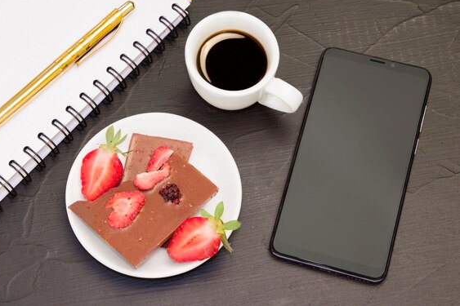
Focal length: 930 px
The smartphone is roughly 80 millimetres across.
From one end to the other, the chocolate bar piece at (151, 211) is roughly 82 millimetres.
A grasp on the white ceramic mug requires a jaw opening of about 64 millimetres.
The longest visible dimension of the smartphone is 150 millimetres.
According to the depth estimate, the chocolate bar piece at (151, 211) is 615 millimetres from the camera.
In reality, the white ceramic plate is 117 millimetres wide.
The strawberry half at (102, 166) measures 28 millimetres across.
